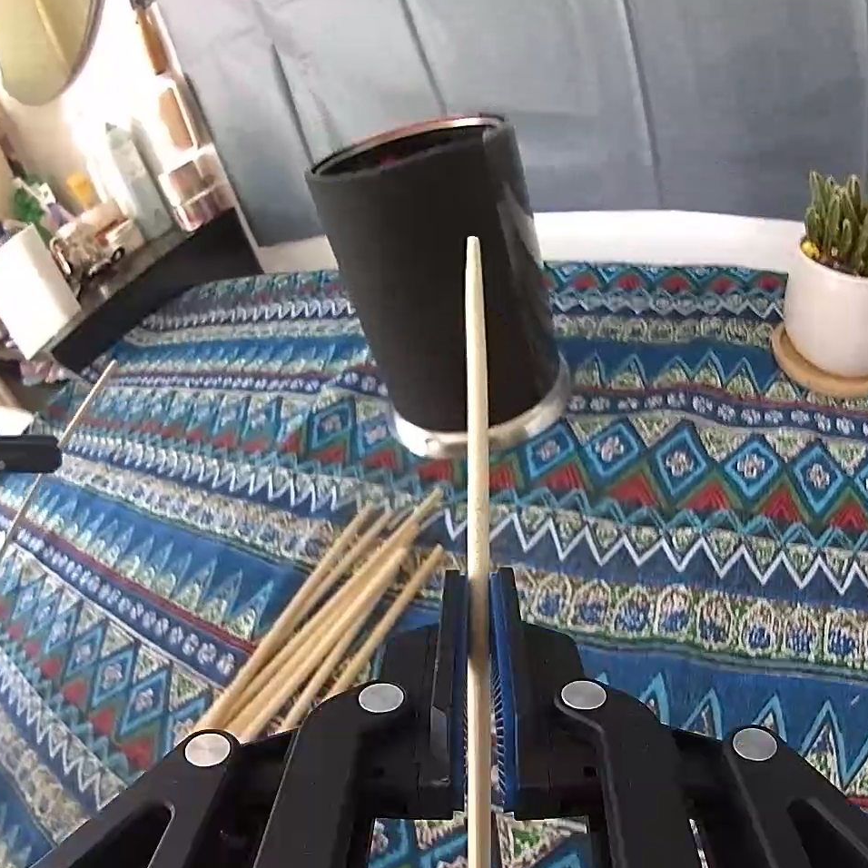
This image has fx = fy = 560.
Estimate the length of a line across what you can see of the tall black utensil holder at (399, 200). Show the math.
Physical size ≈ 9.7 cm
Edge pixels: (356, 311), (540, 265)
Apparent size = √((540 - 356)² + (311 - 265)²) = 190 px
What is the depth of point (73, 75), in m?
0.634
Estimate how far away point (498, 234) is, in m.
0.246
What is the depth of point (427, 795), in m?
0.065
